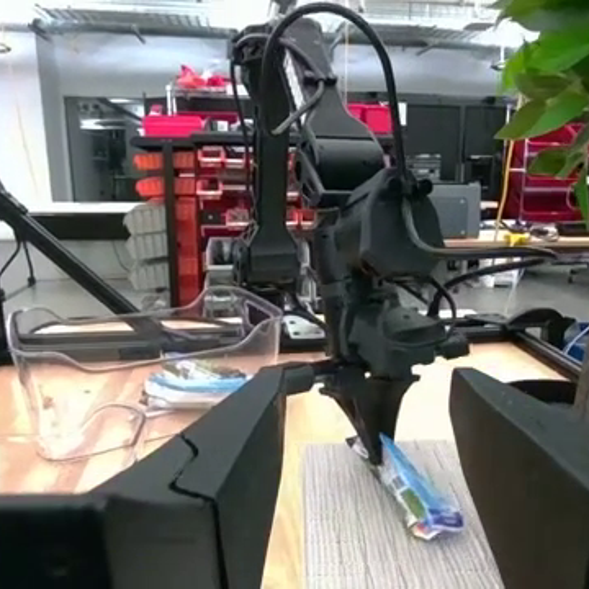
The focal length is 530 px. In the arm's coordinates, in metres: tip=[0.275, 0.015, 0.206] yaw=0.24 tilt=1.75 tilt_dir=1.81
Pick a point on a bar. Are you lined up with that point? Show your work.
Bar: pixel (411, 490)
Going straight down, the gripper lands: below the picture
Offset right in the picture: about 0.057 m
Offset up in the picture: about 0.265 m
Picture right, in the arm's axes = (cos(yaw), sin(yaw)) = (cos(0.24), sin(0.24)) = (0.971, 0.238)
Picture up, in the arm's axes = (-sin(yaw), cos(yaw)) = (-0.238, 0.971)
Move = offset right * picture right + offset up * picture up = 0.057 * (0.971, 0.238) + 0.265 * (-0.238, 0.971) = (-0.008, 0.271) m
Goal = tip + move = (0.275, 0.015) + (-0.008, 0.271) = (0.267, 0.286) m
Distance to move = sqrt((-0.008)^2 + 0.271^2) = 0.271 m
Lined up (within 0.02 m)? 0.271 >= 0.02, so no
